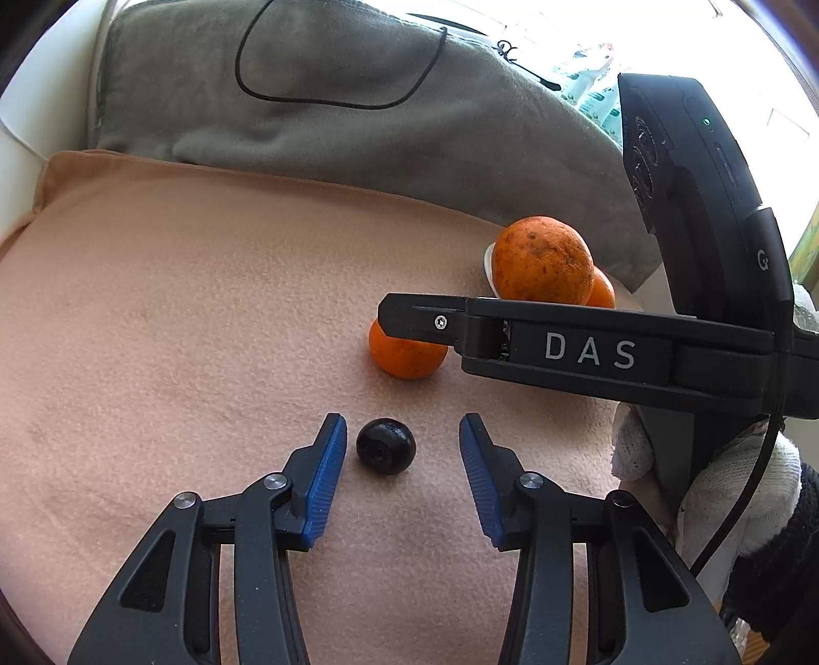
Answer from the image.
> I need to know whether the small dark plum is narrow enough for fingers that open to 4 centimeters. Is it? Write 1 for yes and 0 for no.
1
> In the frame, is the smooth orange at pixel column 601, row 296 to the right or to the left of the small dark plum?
right
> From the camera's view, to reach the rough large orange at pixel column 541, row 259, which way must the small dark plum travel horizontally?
right
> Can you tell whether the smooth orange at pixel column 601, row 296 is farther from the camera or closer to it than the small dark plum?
farther
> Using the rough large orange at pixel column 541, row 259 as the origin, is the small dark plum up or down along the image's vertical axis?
down
